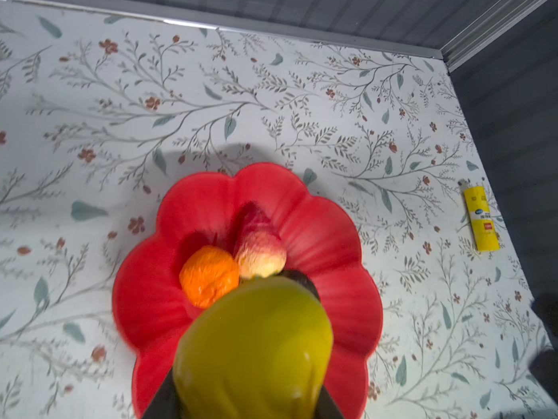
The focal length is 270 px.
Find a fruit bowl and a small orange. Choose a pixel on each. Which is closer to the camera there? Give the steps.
Fruit bowl: pixel (203, 203), depth ≈ 25.8 cm
Small orange: pixel (208, 276), depth ≈ 23.0 cm
Comparison: 23.0 < 25.8
Answer: small orange
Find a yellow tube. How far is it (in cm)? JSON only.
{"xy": [483, 225], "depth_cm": 41.8}
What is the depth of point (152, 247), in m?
0.22
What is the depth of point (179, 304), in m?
0.26
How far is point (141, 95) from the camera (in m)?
0.30
